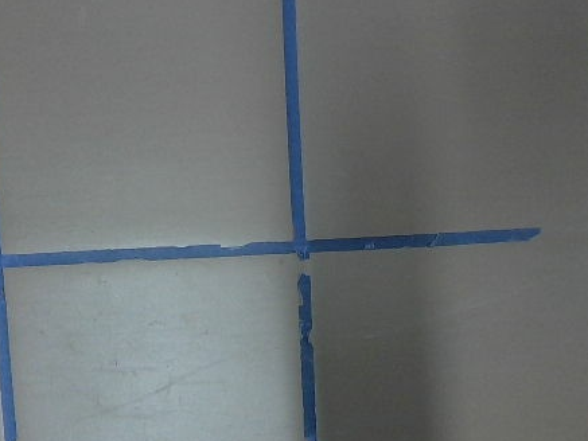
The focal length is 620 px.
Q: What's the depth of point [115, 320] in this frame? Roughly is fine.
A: Looks like 19 in.
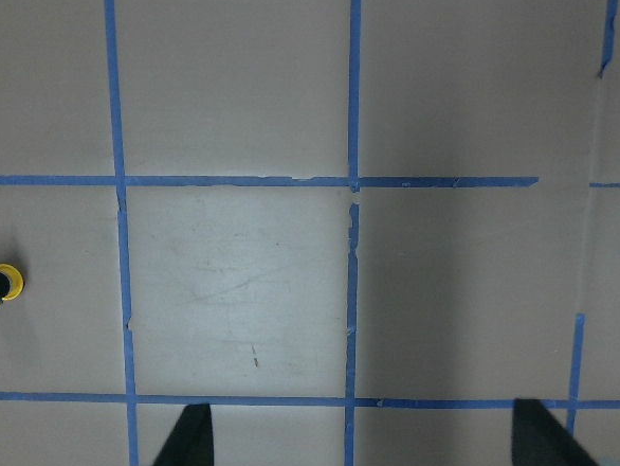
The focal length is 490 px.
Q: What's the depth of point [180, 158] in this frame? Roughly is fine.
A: Looks like 20 in.
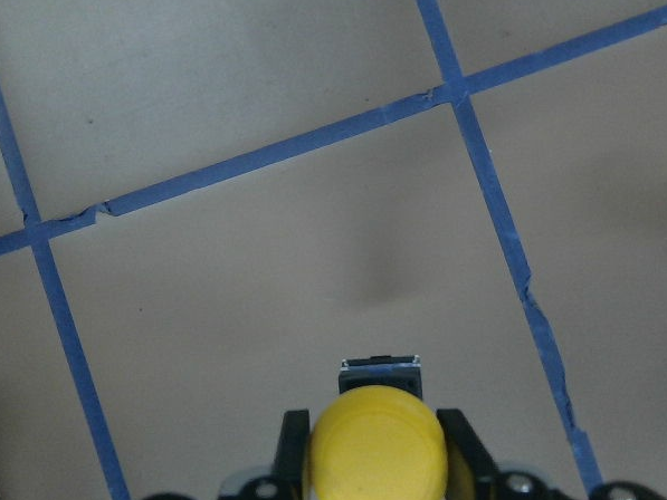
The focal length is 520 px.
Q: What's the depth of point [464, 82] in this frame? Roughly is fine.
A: Looks like 11 in.
